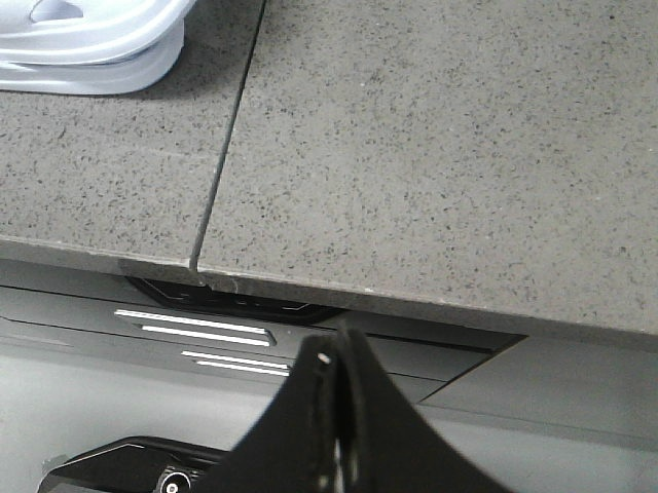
- Looking at this photo, what's the depth of the slippers near 94,46? Tell me briefly.
- Roughly 0.273 m.
- Could you figure out which of the spot at pixel 319,371 and the spot at pixel 331,160 is farther away? Tell me briefly.
- The spot at pixel 331,160, it's more distant.
- How far away does the spot at pixel 544,71 sit from the point where this was shot? Tell me briefly.
- That's 0.328 m.
- I need the actual distance from the slippers near 94,46 to the spot at pixel 544,71, not the on-screen one. Tell me briefly.
- They're about 0.270 m apart.
- Please report the distance between the lens and the spot at pixel 590,164. Tell me briefly.
- I'd say 0.300 m.
- How far from the camera would you say the spot at pixel 344,453 is? Tell me briefly.
- Maybe 0.100 m.
- Guess how far the spot at pixel 337,286 is from the lens. Tell me briefly.
- Depth: 0.274 m.
